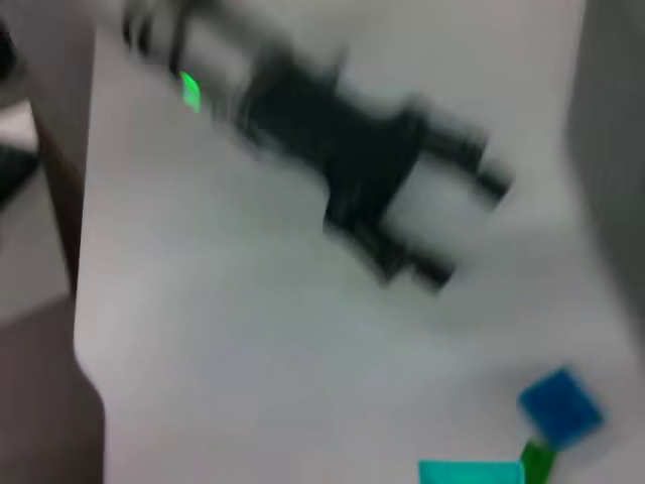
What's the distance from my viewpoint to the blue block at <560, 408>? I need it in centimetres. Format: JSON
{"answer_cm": 32.2}
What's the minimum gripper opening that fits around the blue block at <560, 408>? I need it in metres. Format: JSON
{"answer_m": 0.032}
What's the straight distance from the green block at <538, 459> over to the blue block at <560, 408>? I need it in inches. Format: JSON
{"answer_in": 1.2}
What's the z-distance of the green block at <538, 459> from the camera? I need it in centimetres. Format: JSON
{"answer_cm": 31.0}
